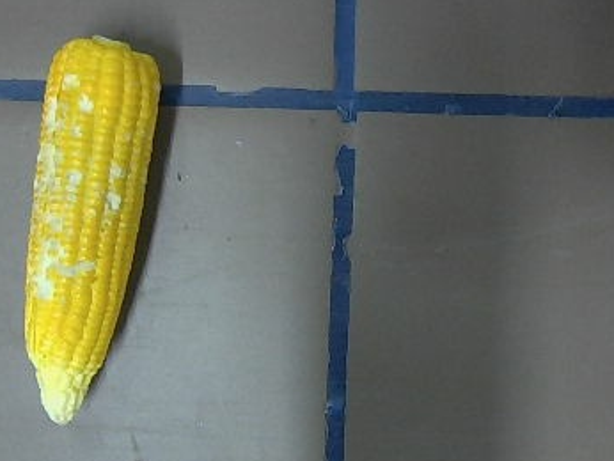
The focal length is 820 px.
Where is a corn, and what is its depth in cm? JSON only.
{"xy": [102, 87], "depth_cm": 35.0}
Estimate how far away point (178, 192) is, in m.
0.41
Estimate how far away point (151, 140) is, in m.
0.37
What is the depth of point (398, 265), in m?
0.41
